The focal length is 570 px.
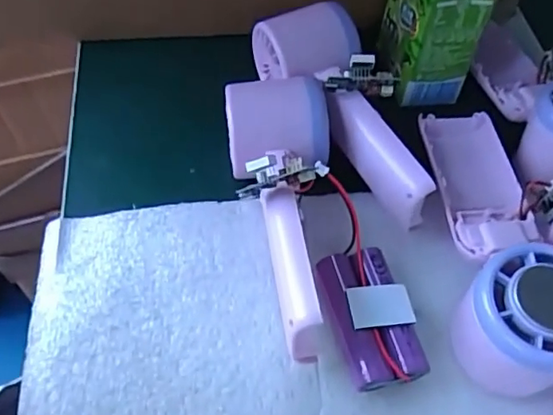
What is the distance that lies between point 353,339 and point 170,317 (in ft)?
0.30

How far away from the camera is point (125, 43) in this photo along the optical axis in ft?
1.36

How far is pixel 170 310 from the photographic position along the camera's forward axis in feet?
0.95

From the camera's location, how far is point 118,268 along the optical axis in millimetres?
303

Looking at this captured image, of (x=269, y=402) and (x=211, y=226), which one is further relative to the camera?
(x=211, y=226)

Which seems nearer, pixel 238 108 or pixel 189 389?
pixel 189 389

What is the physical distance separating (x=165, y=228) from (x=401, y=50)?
0.19 meters

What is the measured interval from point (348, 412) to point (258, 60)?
224 mm

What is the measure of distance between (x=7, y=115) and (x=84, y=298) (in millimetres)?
444

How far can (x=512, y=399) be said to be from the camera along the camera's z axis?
0.869 feet

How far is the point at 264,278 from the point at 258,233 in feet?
0.10

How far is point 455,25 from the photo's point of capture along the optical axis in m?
0.34

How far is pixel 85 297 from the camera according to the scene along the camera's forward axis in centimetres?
29.4

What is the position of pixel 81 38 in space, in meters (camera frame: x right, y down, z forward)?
(-0.139, -0.120, 0.407)

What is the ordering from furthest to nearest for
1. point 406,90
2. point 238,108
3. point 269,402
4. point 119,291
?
point 406,90
point 238,108
point 119,291
point 269,402

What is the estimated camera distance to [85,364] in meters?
0.27

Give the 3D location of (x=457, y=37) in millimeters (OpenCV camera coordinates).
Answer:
(111, -104, 345)

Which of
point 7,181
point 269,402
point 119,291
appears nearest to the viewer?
point 269,402

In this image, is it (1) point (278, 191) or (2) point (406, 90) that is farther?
(2) point (406, 90)

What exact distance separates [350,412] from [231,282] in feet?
0.28

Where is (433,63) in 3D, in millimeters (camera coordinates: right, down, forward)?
(99, -91, 357)

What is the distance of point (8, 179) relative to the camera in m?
0.72

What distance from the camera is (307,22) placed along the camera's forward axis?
0.35 meters
